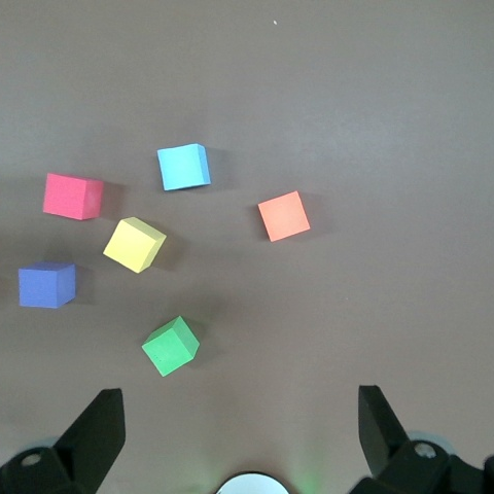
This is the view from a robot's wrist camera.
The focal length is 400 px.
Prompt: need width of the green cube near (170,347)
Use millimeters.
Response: 76

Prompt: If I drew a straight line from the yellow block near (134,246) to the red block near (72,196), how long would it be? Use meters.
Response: 0.117

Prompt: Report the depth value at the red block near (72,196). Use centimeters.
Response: 59.1

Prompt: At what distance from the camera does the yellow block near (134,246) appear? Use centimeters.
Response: 60.5

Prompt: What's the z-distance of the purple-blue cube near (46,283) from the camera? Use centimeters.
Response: 61.2

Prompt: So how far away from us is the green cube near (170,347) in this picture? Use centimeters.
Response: 62.9

